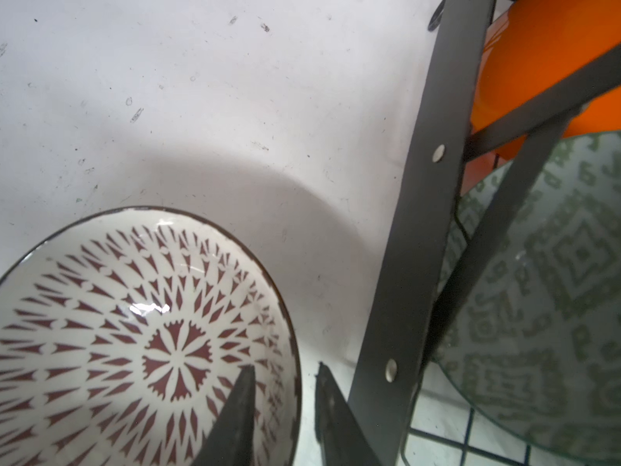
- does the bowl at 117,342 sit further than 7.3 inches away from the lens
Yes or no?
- no
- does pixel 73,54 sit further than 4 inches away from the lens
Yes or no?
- yes
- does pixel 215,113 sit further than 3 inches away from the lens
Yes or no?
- yes
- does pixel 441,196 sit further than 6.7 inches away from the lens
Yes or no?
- no
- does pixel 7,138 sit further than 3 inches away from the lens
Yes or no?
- yes
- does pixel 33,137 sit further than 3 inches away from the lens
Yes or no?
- yes
